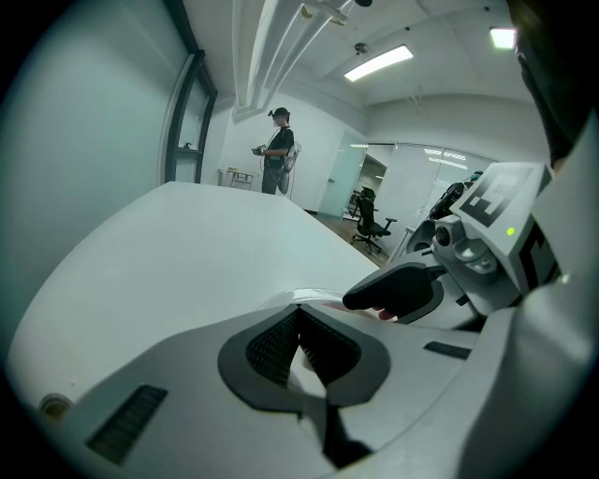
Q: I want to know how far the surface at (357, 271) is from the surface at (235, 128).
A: About 3.252 m
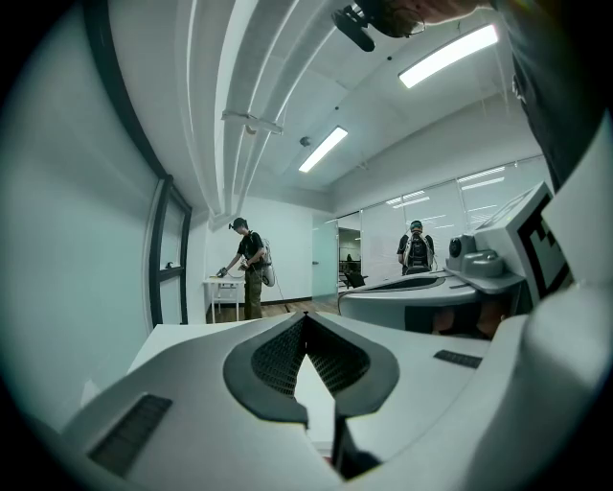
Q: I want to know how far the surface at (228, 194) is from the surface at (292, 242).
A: About 2.000 m
